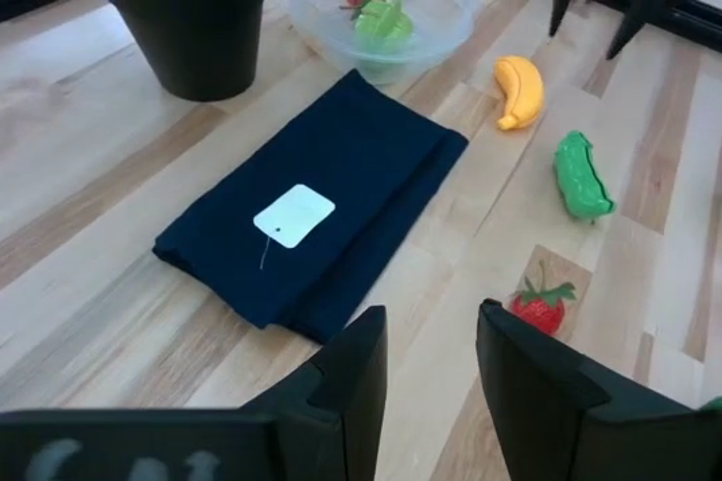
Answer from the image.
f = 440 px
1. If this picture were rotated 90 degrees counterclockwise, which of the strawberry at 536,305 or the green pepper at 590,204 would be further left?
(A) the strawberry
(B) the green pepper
(B)
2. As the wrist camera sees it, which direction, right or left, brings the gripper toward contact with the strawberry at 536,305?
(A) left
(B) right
(B)
